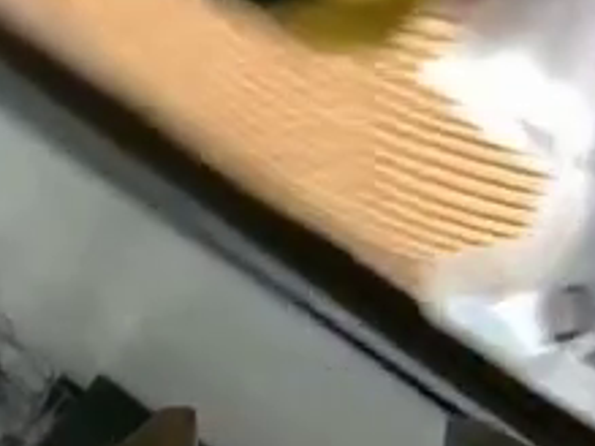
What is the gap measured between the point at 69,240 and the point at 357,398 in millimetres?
739

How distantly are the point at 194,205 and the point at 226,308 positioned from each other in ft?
5.243

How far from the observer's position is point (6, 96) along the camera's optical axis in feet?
0.899

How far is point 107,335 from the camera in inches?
86.70

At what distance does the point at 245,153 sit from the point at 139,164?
0.035 m

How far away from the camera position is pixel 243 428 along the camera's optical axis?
2164mm

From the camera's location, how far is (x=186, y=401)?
2.226 meters

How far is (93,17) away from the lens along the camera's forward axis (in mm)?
252

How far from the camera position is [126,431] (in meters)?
2.346

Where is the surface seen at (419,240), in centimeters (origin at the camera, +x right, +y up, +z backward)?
(3.4, -0.5, -24.8)

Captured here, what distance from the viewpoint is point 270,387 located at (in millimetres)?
1977

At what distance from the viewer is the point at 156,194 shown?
10.68 inches

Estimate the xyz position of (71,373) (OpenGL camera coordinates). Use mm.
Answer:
(-647, -431, -2457)

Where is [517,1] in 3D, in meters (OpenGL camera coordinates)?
(0.031, 0.031, -0.129)

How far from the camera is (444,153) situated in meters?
0.223

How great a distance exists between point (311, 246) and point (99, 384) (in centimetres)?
222.2
